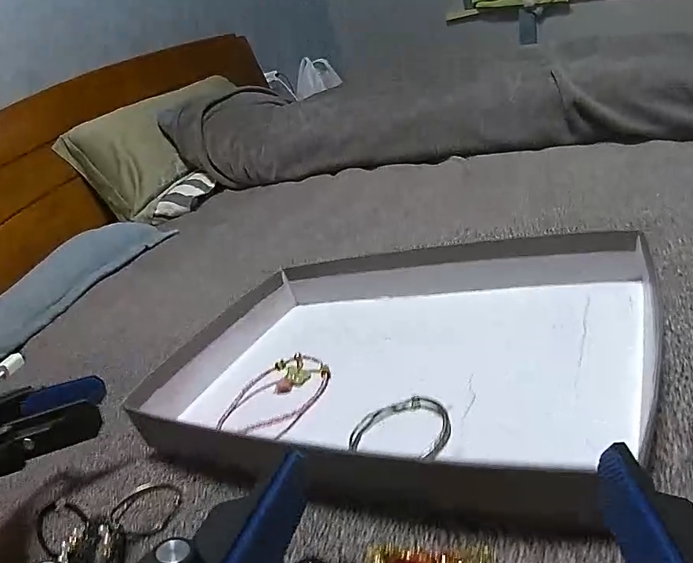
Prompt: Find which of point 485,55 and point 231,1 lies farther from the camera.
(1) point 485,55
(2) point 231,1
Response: (2) point 231,1

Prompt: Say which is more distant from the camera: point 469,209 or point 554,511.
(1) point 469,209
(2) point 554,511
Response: (1) point 469,209

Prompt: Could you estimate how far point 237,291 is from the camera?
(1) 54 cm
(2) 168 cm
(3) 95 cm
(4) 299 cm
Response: (1) 54 cm

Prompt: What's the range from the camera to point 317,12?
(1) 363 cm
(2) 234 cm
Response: (2) 234 cm

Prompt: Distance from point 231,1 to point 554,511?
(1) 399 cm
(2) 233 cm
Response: (2) 233 cm

